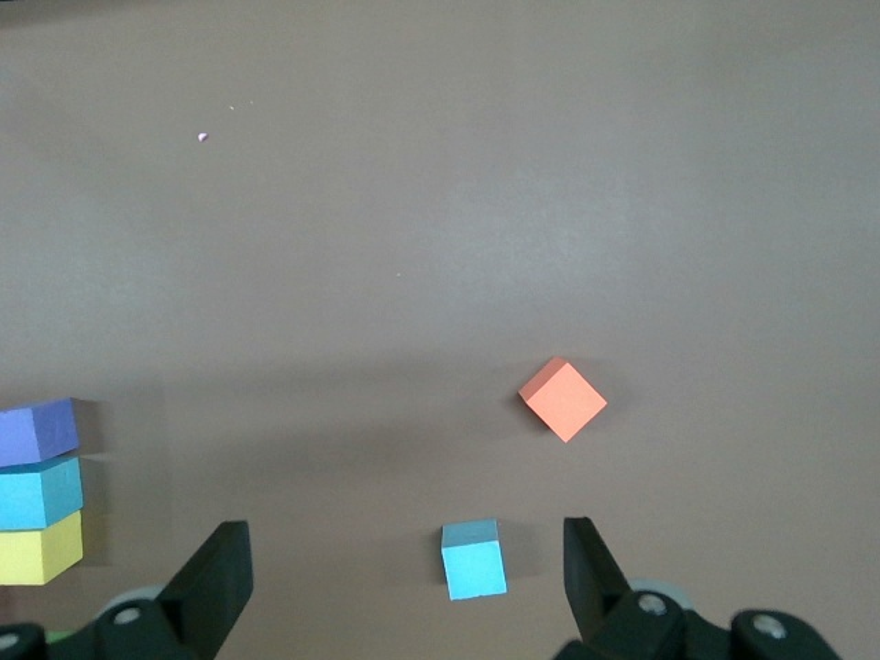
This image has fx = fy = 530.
1. The light blue block at x=472, y=546 — how much sideways and how much up or down to line up? Answer in millimetres. Use a full sentence.
The lateral and vertical move bringing the gripper in line with the light blue block at x=472, y=546 is 45 mm right and 212 mm down.
2. How far does the hand need to go straight ahead to be even with the light blue block at x=472, y=546? Answer in millimetres. Use a full sentence.
The gripper's remaining advance to be level with the light blue block at x=472, y=546 is 375 mm.
3. Which way is the red block at x=557, y=392 from the fingertips, left or right, and how far? Answer in millimetres. Use a full sentence.
The side-to-side move that centers the gripper on the red block at x=557, y=392 is 130 mm right.
4. what's the forward distance to the red block at x=557, y=392 from the fingertips along the gripper's pointing direction
Answer in millimetres. Use a full sentence.
Counting only the direction the gripper points, the red block at x=557, y=392 is ahead of the jaw tips by 372 mm.
